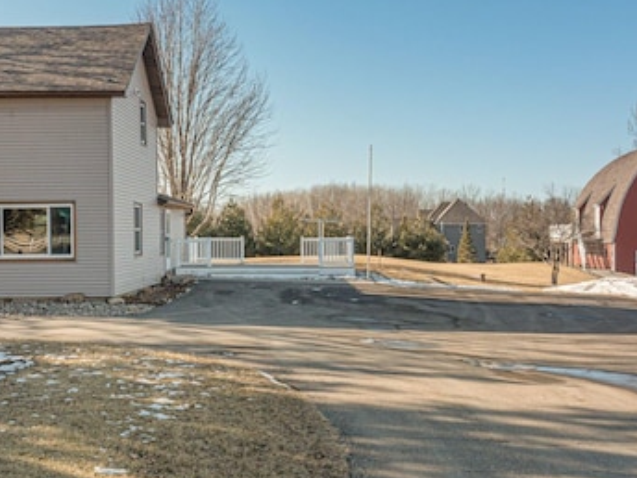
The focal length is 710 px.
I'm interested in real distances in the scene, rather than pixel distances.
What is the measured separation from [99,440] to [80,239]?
12128mm

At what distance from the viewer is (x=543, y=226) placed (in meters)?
40.3

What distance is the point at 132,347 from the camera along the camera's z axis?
10664 millimetres

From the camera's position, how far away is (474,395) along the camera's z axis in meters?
8.18

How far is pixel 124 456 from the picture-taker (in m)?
5.27

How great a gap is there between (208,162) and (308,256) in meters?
9.92

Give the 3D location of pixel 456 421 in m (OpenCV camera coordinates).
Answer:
(1.36, 1.81, 7.00)

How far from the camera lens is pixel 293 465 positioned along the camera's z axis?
17.7 feet

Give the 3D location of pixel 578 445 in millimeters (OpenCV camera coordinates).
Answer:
(2323, 1845, 6319)

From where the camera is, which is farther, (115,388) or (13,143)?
(13,143)

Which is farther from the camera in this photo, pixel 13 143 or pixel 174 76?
pixel 174 76

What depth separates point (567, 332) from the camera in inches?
579

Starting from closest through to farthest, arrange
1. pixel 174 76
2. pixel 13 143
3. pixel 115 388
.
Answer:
pixel 115 388 < pixel 13 143 < pixel 174 76

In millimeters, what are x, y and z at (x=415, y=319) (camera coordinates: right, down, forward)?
(2229, 1852, 16237)

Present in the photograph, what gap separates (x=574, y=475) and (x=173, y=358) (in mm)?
5766

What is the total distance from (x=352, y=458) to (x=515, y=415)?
2.37 m

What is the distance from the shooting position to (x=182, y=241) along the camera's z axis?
25801mm

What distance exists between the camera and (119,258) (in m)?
17.6

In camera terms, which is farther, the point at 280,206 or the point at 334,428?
the point at 280,206

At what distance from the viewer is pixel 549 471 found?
560 cm

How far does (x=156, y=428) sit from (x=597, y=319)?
44.7 feet

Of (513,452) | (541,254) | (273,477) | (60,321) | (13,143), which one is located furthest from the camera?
(541,254)

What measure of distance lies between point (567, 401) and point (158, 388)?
458cm
